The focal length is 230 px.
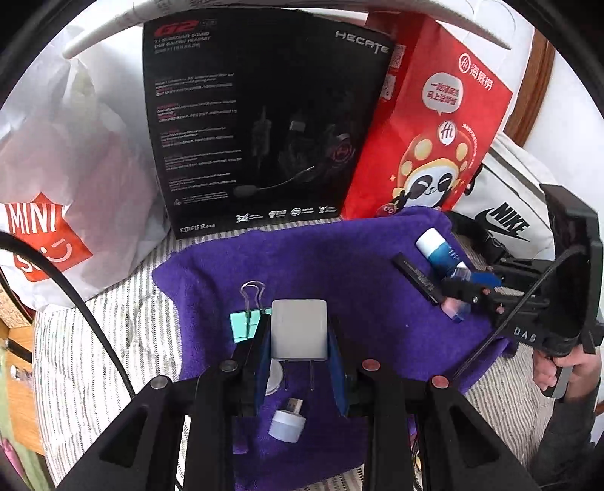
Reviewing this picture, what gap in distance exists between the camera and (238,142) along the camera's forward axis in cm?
17.7

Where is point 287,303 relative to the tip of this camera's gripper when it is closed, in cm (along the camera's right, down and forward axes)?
(-0.5, -1.5, -2.1)

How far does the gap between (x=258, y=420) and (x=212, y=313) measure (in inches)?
3.69

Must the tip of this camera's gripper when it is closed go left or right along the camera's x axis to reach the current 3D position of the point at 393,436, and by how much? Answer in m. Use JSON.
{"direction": "right", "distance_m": 0.025}

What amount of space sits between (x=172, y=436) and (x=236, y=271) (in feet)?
0.555

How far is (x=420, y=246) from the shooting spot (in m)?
0.272

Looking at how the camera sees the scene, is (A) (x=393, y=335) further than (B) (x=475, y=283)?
Yes

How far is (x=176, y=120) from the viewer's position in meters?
0.138

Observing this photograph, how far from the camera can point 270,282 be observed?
22.1 cm

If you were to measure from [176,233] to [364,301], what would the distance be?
213mm

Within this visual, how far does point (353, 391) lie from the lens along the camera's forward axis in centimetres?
6.9

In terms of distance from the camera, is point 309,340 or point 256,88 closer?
point 309,340

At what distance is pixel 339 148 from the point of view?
0.214m

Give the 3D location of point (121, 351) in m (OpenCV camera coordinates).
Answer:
(-0.166, 0.084, 0.159)

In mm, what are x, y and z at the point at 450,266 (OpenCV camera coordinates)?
(187, 6, 242)

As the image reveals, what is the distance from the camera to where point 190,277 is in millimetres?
177

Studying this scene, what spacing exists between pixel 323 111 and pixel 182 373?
24.0 cm

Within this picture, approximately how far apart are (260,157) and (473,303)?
230 millimetres

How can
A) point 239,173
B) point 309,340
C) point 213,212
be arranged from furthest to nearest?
point 213,212
point 239,173
point 309,340

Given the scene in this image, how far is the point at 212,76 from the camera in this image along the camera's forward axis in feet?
0.396

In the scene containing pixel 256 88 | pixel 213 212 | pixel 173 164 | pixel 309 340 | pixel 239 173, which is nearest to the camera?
pixel 309 340

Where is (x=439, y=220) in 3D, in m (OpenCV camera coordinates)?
(0.200, -0.059, 0.280)

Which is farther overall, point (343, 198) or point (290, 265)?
point (343, 198)

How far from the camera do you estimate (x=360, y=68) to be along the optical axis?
144 mm

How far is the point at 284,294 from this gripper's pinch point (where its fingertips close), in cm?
8.8

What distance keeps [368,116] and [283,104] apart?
87mm

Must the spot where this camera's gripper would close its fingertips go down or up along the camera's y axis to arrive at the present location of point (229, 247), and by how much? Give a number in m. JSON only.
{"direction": "up", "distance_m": 0.048}
